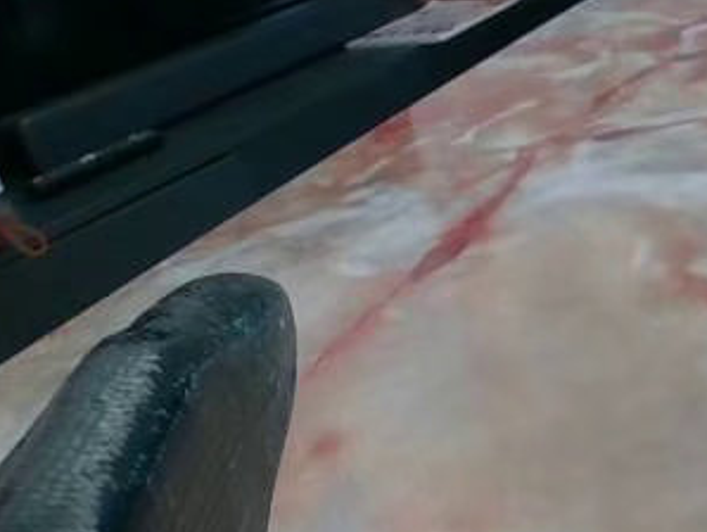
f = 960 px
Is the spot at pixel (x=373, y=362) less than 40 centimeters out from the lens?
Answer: Yep.
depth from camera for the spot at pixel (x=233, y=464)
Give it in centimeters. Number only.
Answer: 8.0
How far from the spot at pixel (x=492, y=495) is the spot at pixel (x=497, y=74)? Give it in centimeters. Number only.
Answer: 43.3
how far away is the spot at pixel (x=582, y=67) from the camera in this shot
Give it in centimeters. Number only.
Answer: 59.4
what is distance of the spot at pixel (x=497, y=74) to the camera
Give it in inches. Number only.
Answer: 24.7
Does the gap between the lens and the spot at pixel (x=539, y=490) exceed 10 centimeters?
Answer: Yep.
